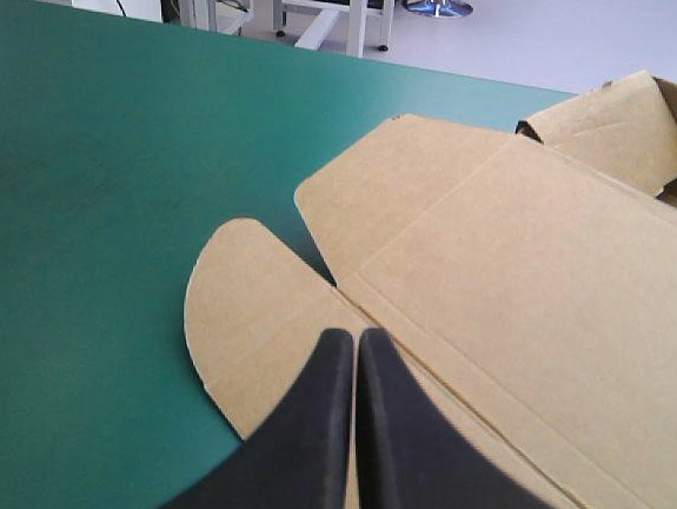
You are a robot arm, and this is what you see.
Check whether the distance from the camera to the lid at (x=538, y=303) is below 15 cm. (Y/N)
N
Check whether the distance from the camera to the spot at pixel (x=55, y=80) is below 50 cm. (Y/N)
N
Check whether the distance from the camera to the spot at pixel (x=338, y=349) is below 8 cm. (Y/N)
N
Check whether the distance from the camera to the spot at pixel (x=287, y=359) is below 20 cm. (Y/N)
N
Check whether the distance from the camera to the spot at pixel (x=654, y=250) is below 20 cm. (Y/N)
N
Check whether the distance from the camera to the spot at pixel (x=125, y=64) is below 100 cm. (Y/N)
Y
